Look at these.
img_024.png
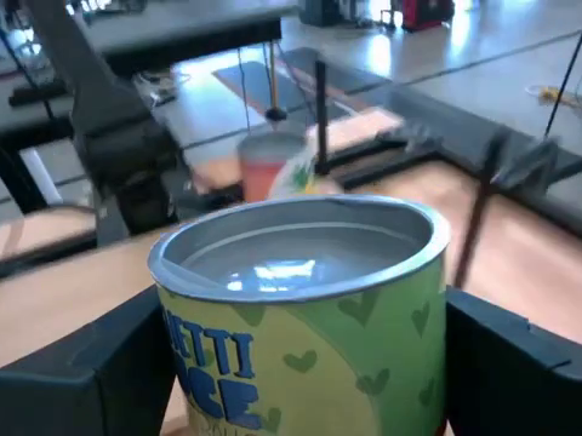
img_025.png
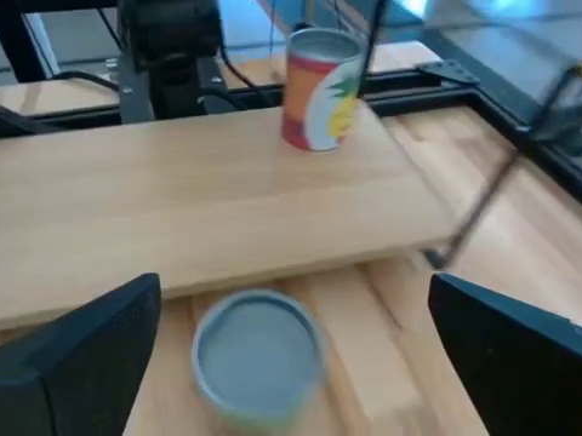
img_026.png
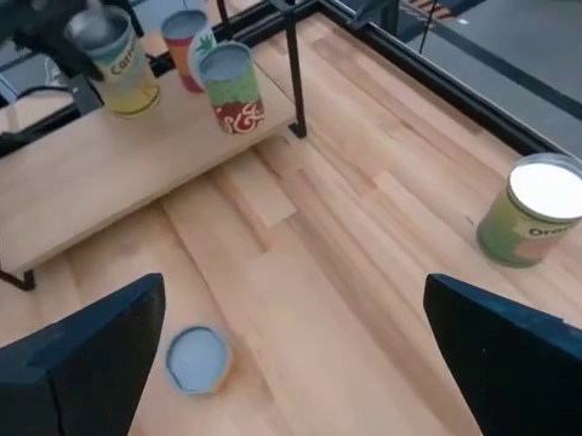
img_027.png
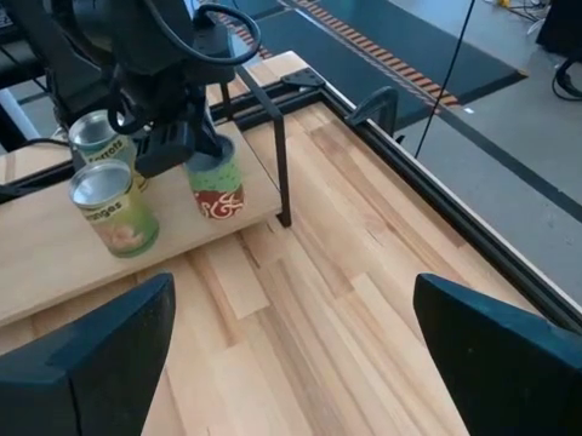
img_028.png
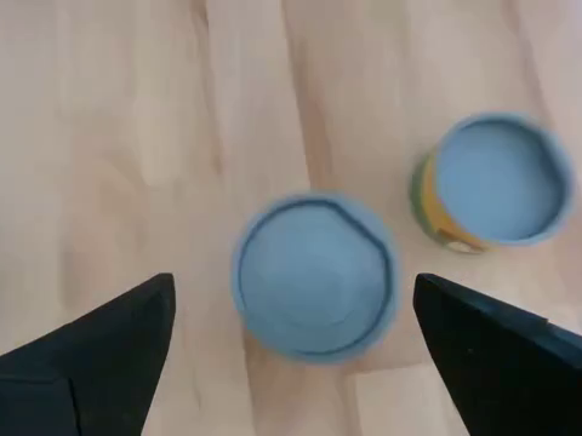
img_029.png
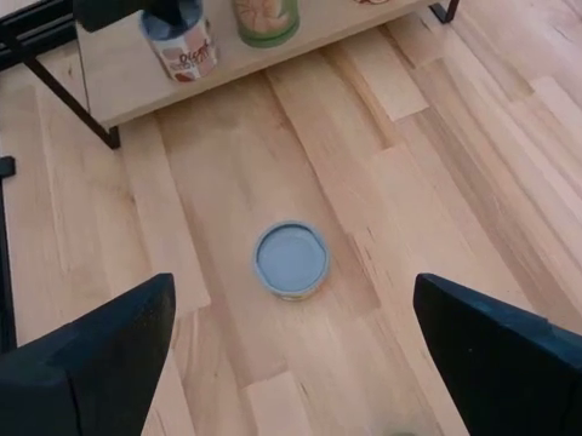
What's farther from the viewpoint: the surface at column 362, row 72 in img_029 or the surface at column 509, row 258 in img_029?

the surface at column 362, row 72 in img_029

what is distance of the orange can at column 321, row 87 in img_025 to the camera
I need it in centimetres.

roughly 31.0 cm

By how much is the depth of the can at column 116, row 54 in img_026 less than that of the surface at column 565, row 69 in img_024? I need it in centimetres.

250.2 cm

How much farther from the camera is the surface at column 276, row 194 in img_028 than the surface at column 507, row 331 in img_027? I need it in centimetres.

13.7 cm

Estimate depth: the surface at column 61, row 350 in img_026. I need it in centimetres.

roughly 6.1 cm

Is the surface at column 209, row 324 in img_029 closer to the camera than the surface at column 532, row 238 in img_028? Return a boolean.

false

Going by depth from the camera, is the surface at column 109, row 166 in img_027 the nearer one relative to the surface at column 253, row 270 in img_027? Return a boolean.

true

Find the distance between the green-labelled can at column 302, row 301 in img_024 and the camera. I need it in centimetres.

roughly 5.9 cm

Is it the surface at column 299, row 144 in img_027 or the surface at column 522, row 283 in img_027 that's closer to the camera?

the surface at column 522, row 283 in img_027

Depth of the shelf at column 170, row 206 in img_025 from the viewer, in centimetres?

roughly 29.3 cm

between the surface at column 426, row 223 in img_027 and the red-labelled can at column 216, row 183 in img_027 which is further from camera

the surface at column 426, row 223 in img_027

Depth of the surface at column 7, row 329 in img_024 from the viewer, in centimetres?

roughly 29.5 cm

